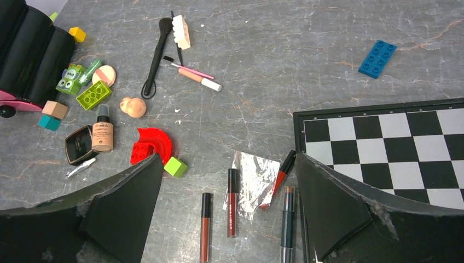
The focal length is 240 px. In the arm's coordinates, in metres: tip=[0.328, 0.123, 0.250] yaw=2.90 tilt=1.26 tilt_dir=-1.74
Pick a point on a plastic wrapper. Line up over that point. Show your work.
Plastic wrapper: pixel (258, 169)
Spot straight below the gripper: (265, 195)
Offset right in the picture ≈ -0.009 m
Offset up in the picture ≈ 0.041 m
Picture right, in the arm's axes = (cos(yaw), sin(yaw)) = (cos(2.90), sin(2.90)) = (-0.971, 0.239)
Picture up, in the arm's axes = (-sin(yaw), cos(yaw)) = (-0.239, -0.971)
Move = offset right × picture right + offset up × picture up = -0.009 × (-0.971, 0.239) + 0.041 × (-0.239, -0.971) = (-0.001, -0.042) m
Target = tip + move = (0.328, 0.123) + (-0.001, -0.042) = (0.327, 0.081) m
Distance to move = √((-0.001)² + (-0.042)²) = 0.042 m
Lined up before the move (within 0.02 m)? 0.042 ≥ 0.02, so no
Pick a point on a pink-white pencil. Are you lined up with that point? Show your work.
Pink-white pencil: pixel (166, 57)
Spot straight below the gripper: (265, 195)
Offset right in the picture ≈ -0.194 m
Offset up in the picture ≈ 0.290 m
Picture right, in the arm's axes = (cos(yaw), sin(yaw)) = (cos(2.90), sin(2.90)) = (-0.971, 0.239)
Picture up, in the arm's axes = (-sin(yaw), cos(yaw)) = (-0.239, -0.971)
Move = offset right × picture right + offset up × picture up = -0.194 × (-0.971, 0.239) + 0.290 × (-0.239, -0.971) = (0.119, -0.328) m
Target = tip + move = (0.328, 0.123) + (0.119, -0.328) = (0.447, -0.205) m
Distance to move = √(0.119² + (-0.328)²) = 0.349 m
Lined up (within 0.02 m)? 0.349 ≥ 0.02, so no
